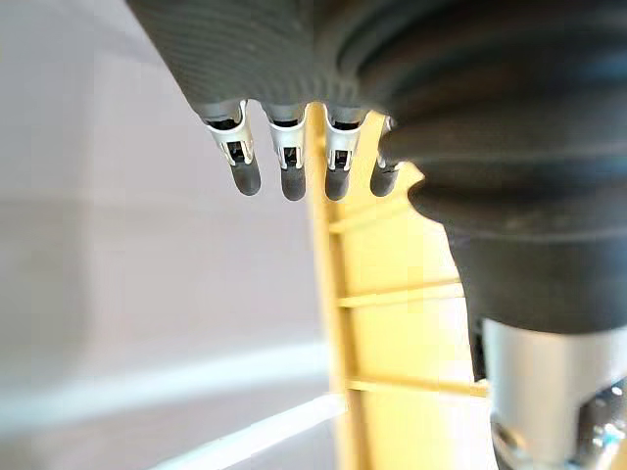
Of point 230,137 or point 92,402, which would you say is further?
point 92,402

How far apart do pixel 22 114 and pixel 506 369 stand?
82.7 cm

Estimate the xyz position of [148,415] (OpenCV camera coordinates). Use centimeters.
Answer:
(-34.1, 33.5, 58.1)

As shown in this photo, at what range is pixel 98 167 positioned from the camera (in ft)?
2.02

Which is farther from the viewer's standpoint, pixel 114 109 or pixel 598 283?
pixel 114 109

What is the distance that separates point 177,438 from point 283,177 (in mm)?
668

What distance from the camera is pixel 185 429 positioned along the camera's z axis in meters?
0.62

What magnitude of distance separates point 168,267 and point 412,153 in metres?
0.69

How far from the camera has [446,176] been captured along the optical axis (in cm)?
7.0

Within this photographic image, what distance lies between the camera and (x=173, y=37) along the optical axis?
2.41 inches

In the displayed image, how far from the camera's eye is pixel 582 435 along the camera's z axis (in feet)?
0.29

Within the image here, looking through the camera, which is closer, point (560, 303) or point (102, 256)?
point (560, 303)

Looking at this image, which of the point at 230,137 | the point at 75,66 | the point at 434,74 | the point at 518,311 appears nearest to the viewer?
the point at 434,74

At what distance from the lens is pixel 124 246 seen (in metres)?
0.61

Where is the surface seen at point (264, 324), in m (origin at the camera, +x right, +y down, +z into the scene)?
(-0.152, 0.209, 0.772)

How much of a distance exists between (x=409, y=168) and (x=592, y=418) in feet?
0.72

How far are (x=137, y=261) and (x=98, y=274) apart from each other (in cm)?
7.0

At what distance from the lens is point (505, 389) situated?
0.10 m

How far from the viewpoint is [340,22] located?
5.5 cm

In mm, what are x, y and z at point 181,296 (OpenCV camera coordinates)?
(-313, 116, 661)

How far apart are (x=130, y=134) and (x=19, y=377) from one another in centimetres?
50.6

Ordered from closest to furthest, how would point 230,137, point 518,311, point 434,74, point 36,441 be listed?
point 434,74
point 518,311
point 230,137
point 36,441

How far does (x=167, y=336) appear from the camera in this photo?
0.63m
